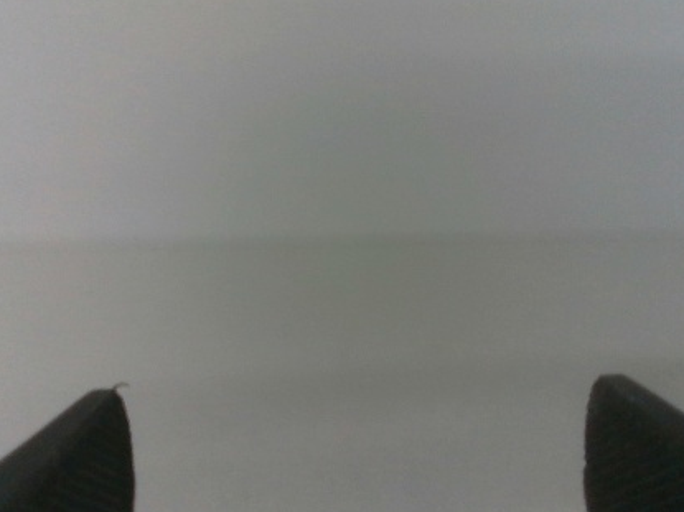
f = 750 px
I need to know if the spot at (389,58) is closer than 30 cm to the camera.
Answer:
no
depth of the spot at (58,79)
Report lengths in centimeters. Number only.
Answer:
54.5
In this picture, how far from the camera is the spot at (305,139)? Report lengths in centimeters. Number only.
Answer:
60.7
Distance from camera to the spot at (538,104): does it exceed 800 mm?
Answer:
no
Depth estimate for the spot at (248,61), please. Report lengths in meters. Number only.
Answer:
0.561
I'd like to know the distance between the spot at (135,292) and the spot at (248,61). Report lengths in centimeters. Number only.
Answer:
20.1
